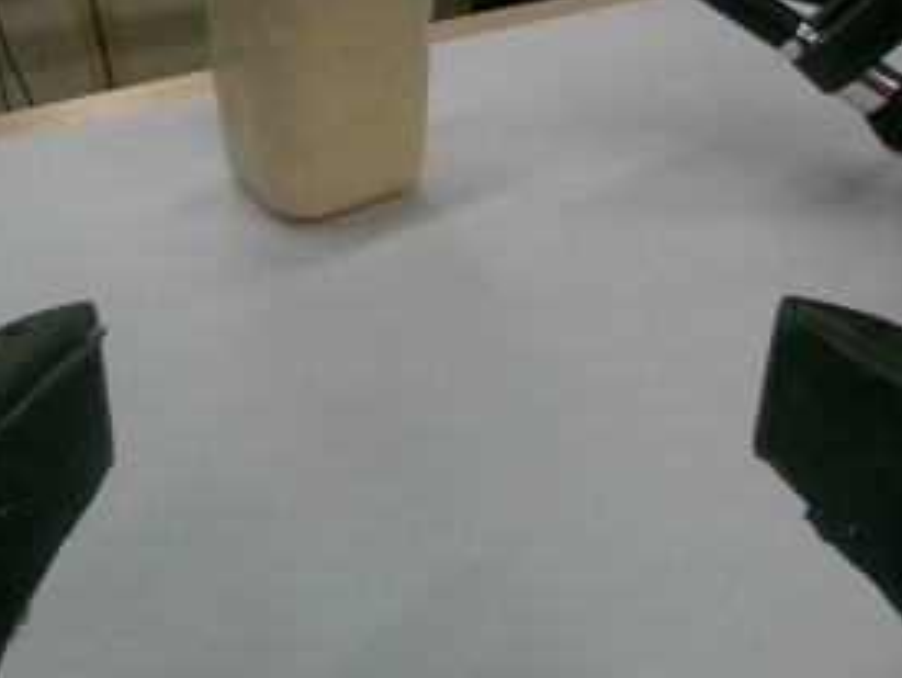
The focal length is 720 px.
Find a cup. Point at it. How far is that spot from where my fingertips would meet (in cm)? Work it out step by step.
Where the fingertips would meet: at (423, 330), depth ≈ 11.4 cm
Cup: at (317, 27), depth ≈ 27.3 cm
Ahead = object depth - fingertip depth = 27.3 - 11.4 = 15.9 cm
Right of the fingertips ≈ -2.7 cm
Down from the fingertips ≈ -10.5 cm
Straight-line distance = √(ahead² + right² + down²) = √(15.9² + (-2.7)² + (-10.5)²) = 19.2 cm
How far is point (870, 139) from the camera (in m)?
0.401
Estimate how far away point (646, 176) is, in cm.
36.6
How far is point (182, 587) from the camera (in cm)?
18.6
